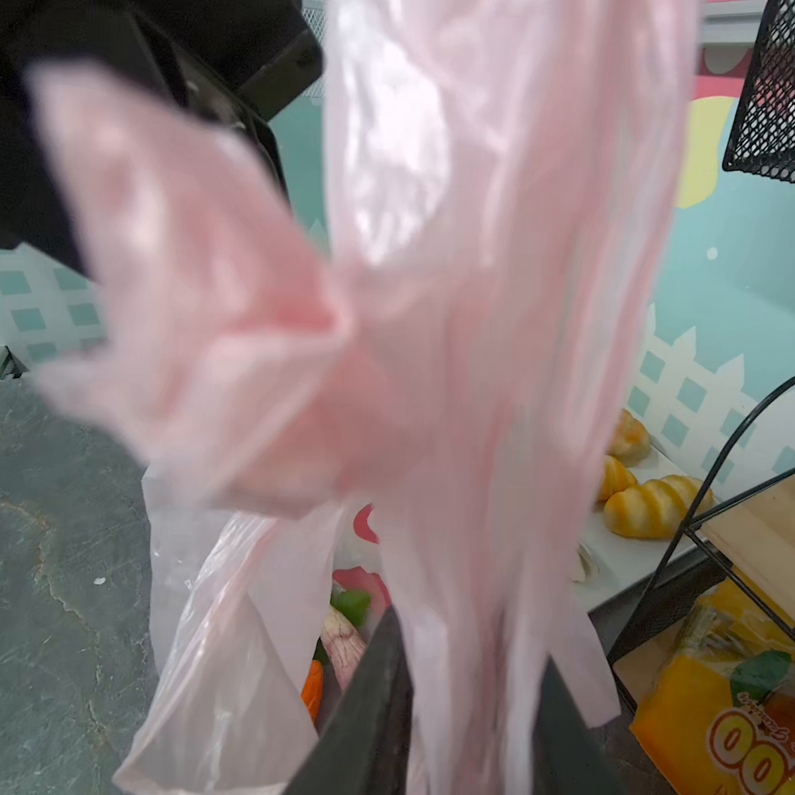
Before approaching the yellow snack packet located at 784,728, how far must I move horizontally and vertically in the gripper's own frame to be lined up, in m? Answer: 0.184 m right, then 0.187 m down.
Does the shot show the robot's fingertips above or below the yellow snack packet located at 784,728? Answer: Above.
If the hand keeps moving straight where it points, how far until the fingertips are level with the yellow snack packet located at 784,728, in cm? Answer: 7.7 cm.
